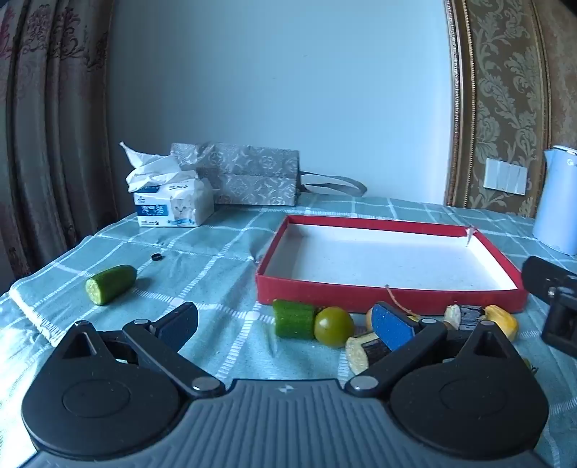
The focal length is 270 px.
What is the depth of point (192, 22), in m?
0.683
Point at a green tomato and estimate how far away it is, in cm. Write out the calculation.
Pixel: (333, 322)
Opposite edges: (320, 342), (346, 311)
Size in the image = sqrt((346 - 320)**2 + (342 - 311)**2) = 40 px
Actual size ~ 3.3 cm
Distance from the camera = focal length * actual size / size in the image = 270 * 3.3 / 40 = 22.3 cm
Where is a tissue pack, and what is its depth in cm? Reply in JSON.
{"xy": [183, 203], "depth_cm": 44.3}
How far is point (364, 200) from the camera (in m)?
0.621
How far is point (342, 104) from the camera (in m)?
0.725
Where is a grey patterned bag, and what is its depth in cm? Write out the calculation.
Pixel: (243, 174)
Opposite edges: (267, 204), (269, 148)
Size in the image = sqrt((269 - 267)**2 + (204 - 148)**2) = 56 px
Actual size ~ 11.7 cm
Distance from the camera = focal length * actual size / size in the image = 270 * 11.7 / 56 = 56.4 cm
